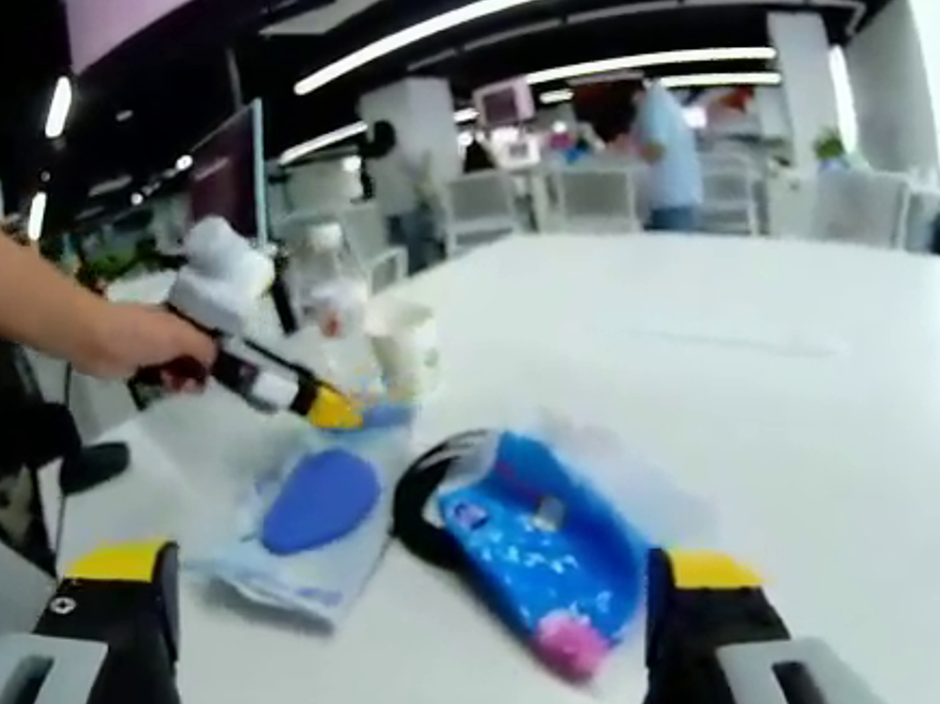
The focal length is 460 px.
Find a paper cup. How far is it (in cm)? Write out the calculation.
Pixel: (392, 346)
Endpoints: (374, 352), (436, 348)
Apparent size = sqrt((436 - 374)^2 + (352 - 348)^2) = 62 px
Actual size: about 5.6 cm
Depth = focal length * actual size / apparent size = 460 * 5.6 / 62 = 41.5 cm
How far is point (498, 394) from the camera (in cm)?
42.4
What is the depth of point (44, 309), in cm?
23.5
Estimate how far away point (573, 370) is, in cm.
43.2
